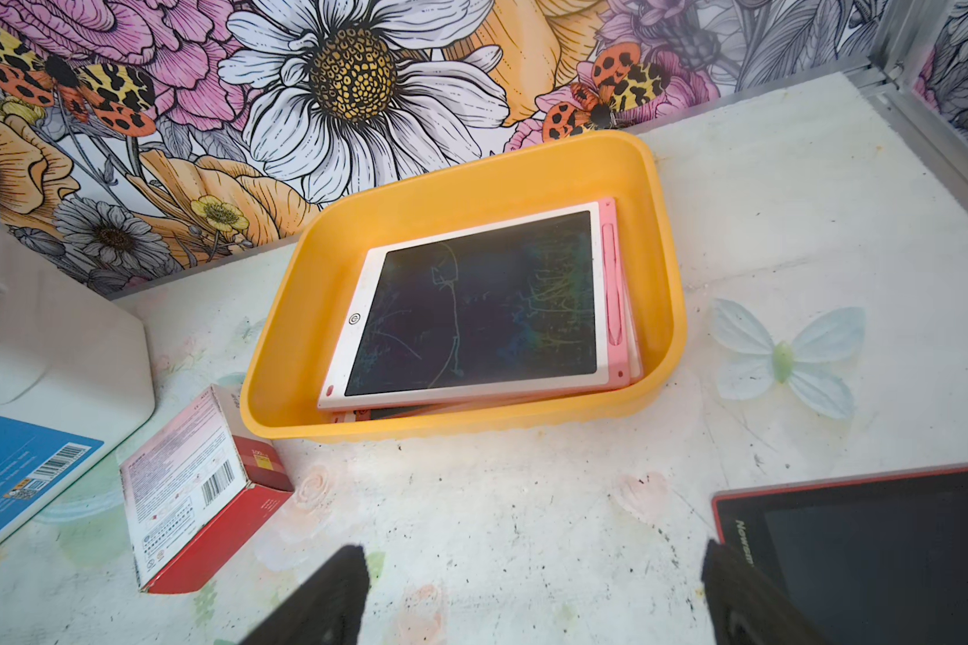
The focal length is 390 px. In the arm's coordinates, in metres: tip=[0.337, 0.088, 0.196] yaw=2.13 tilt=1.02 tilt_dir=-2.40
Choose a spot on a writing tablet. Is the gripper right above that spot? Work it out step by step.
Writing tablet: at (476, 305)
Going straight down, the gripper lands at: (618, 577)
Gap right in the picture ≈ -0.110 m
Gap up in the picture ≈ 0.205 m
Picture right, in the arm's axes = (cos(yaw), sin(yaw)) = (cos(2.13), sin(2.13)) = (-0.531, 0.848)
Picture up, in the arm's axes = (-sin(yaw), cos(yaw)) = (-0.848, -0.531)
Move = gap right * picture right + gap up * picture up = -0.110 * (-0.531, 0.848) + 0.205 * (-0.848, -0.531) = (-0.115, -0.202) m
New position = tip + move = (0.337, 0.088) + (-0.115, -0.202) = (0.222, -0.114) m
Length of the move = sqrt((-0.115)^2 + (-0.202)^2) = 0.232 m
Lined up (within 0.02 m)? 0.232 >= 0.02, so no
